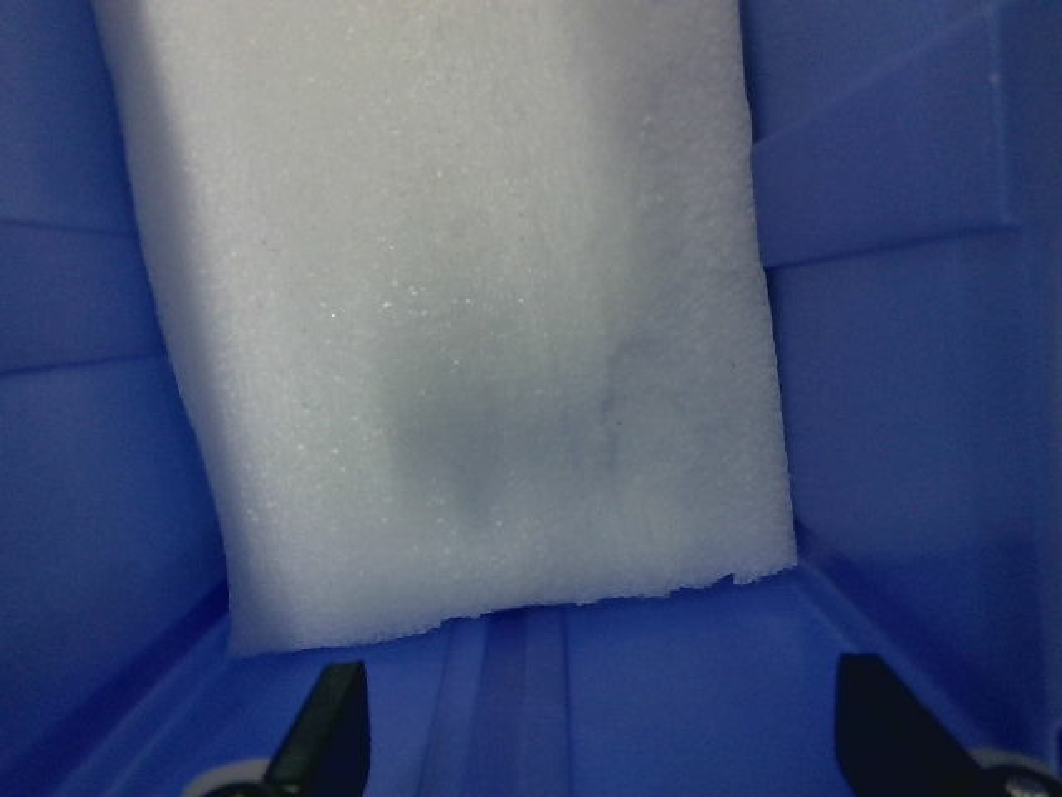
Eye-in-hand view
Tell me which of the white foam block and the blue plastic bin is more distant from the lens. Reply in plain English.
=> The white foam block, it's more distant.
